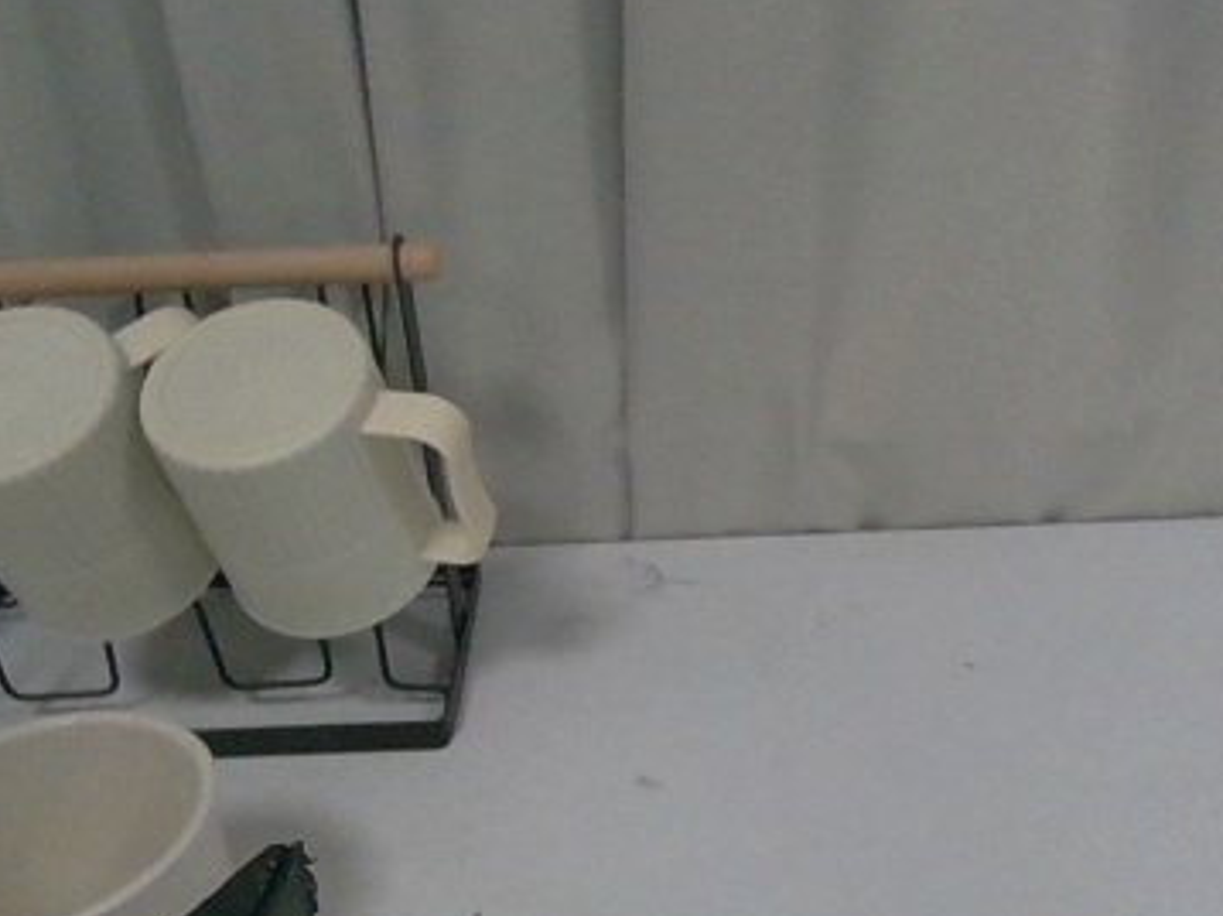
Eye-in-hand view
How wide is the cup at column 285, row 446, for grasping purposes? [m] 0.086 meters
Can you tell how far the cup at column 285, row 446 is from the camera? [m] 0.421 meters
